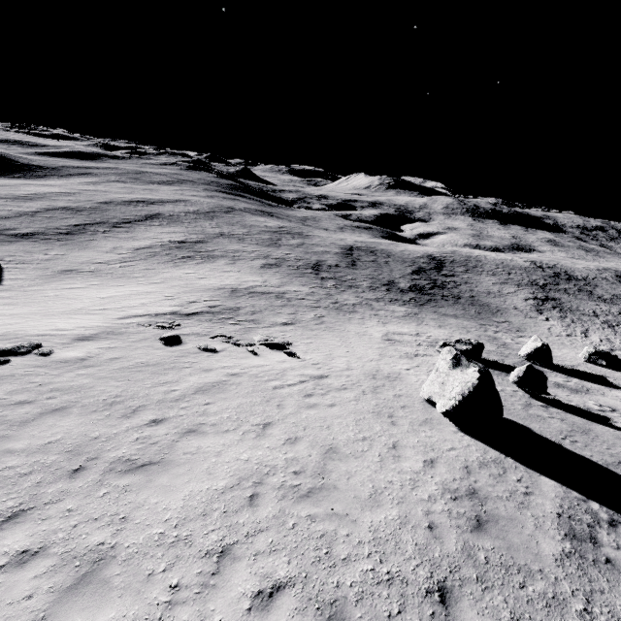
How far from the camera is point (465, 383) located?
37.0 feet

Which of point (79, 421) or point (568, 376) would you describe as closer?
point (79, 421)

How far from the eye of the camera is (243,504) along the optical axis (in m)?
6.91

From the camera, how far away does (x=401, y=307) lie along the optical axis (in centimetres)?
3928

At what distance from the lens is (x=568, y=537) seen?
295 inches

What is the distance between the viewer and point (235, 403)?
11.0 metres

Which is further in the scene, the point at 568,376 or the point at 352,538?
the point at 568,376

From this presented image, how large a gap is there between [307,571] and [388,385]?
9.50 metres

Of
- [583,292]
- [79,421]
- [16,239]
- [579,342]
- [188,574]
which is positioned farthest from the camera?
[583,292]

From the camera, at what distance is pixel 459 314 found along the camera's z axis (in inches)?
1618

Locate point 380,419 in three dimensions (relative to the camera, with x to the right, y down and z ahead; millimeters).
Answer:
(2536, 3936, 11195)

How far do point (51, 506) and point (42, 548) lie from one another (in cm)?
99

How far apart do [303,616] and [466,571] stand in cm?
346

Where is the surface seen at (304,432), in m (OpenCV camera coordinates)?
(-0.20, 3.84, 9.79)

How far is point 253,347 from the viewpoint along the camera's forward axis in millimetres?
17719

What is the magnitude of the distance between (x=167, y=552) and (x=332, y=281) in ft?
128

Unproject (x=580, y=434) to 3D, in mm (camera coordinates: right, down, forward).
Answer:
(10988, 5030, 12625)

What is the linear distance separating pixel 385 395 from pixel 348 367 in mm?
3361

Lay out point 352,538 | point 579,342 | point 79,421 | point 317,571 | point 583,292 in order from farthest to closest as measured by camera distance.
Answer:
1. point 583,292
2. point 579,342
3. point 79,421
4. point 352,538
5. point 317,571

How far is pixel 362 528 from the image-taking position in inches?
267

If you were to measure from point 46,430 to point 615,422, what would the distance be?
74.4 ft

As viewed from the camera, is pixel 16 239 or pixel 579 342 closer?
pixel 579 342

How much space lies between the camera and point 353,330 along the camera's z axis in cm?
2534
